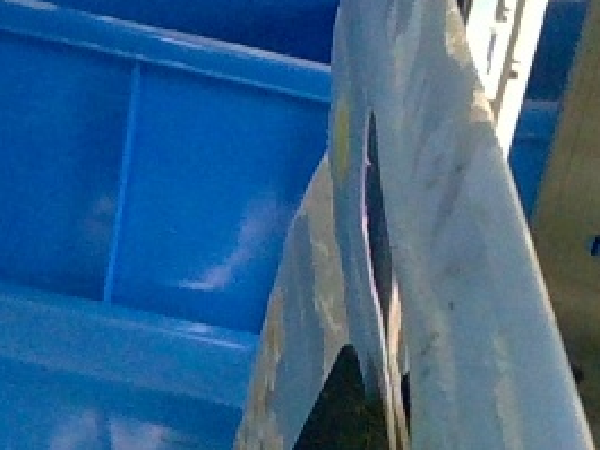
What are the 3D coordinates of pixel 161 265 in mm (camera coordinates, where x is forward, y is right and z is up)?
(448, -68, -20)

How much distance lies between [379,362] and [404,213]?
15 millimetres

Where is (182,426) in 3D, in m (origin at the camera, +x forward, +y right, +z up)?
(0.434, -0.055, -0.095)

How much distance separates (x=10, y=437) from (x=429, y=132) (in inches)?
14.65

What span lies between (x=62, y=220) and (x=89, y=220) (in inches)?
0.54

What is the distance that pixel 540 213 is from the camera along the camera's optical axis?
9.87 inches

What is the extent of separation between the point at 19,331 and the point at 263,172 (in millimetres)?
148

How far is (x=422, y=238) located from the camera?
0.081 meters

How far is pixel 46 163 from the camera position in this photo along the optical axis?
429 millimetres

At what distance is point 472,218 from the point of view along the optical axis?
7.7cm

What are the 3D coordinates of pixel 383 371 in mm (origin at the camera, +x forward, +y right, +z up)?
(86, 8, -14)

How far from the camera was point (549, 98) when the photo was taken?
24.1cm

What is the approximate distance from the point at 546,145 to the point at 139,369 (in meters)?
0.272

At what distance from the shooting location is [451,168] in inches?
3.12

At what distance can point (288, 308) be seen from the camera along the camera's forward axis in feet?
0.534

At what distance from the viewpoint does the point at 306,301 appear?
14.6 centimetres

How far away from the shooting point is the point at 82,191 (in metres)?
0.433

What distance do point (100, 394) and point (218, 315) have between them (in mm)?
68
